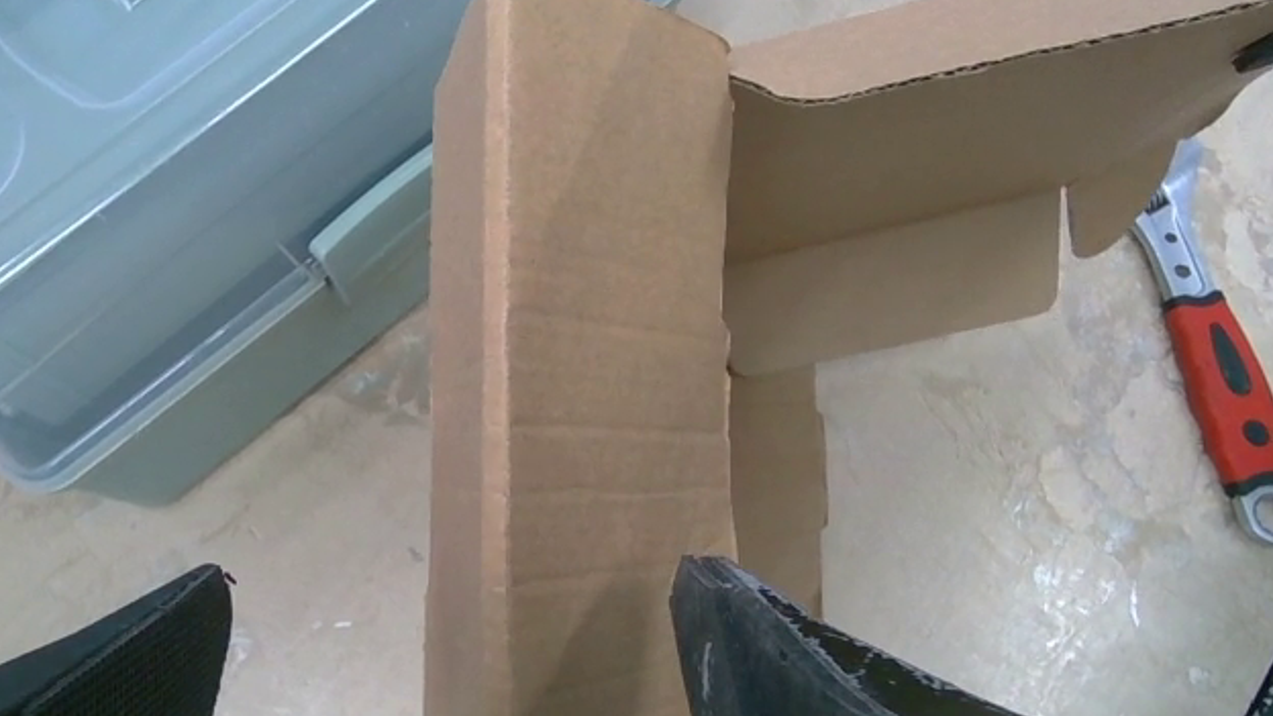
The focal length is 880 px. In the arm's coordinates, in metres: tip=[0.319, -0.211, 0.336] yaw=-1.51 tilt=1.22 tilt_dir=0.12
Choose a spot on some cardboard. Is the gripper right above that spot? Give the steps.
Cardboard: pixel (662, 131)
Spot straight below the gripper: (468, 578)
Gap right in the picture ~ 0.037 m
Gap up in the picture ~ 0.088 m
Picture right, in the arm's axes = (cos(yaw), sin(yaw)) = (cos(-1.51), sin(-1.51)) = (0.061, -0.998)
Picture up, in the arm's axes = (-sin(yaw), cos(yaw)) = (0.998, 0.061)
Move = gap right * picture right + gap up * picture up = 0.037 * (0.061, -0.998) + 0.088 * (0.998, 0.061) = (0.090, -0.032) m
Goal = tip + move = (0.319, -0.211) + (0.090, -0.032) = (0.409, -0.243) m
Length of the move = sqrt(0.090**2 + (-0.032)**2) = 0.096 m
Lined up (within 0.02 m)? 0.096 >= 0.02, so no
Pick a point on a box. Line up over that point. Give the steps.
Box: pixel (74, 135)
Spot straight below the gripper: (468, 578)
Gap right in the picture ~ -0.167 m
Gap up in the picture ~ 0.185 m
Picture right, in the arm's axes = (cos(yaw), sin(yaw)) = (cos(-1.51), sin(-1.51)) = (0.061, -0.998)
Picture up, in the arm's axes = (-sin(yaw), cos(yaw)) = (0.998, 0.061)
Move = gap right * picture right + gap up * picture up = -0.167 * (0.061, -0.998) + 0.185 * (0.998, 0.061) = (0.174, 0.178) m
Goal = tip + move = (0.319, -0.211) + (0.174, 0.178) = (0.493, -0.033) m
Length of the move = sqrt(0.174**2 + 0.178**2) = 0.249 m
Already lined up (within 0.02 m)? 0.249 >= 0.02, so no
